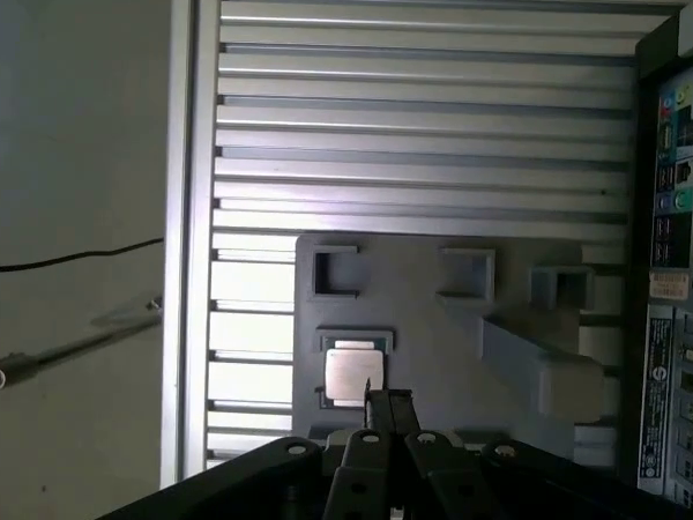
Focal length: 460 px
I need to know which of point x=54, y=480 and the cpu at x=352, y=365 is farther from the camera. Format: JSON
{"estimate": "point x=54, y=480"}
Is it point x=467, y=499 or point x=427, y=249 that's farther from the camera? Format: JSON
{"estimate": "point x=427, y=249"}
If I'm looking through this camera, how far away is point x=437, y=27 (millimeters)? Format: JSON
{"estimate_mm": 350}
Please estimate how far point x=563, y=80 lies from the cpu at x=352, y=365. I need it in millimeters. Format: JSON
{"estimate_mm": 269}
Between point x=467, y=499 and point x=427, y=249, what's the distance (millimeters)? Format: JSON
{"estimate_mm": 270}
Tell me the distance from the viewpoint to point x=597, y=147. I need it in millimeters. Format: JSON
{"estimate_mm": 346}
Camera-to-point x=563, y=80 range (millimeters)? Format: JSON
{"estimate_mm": 346}
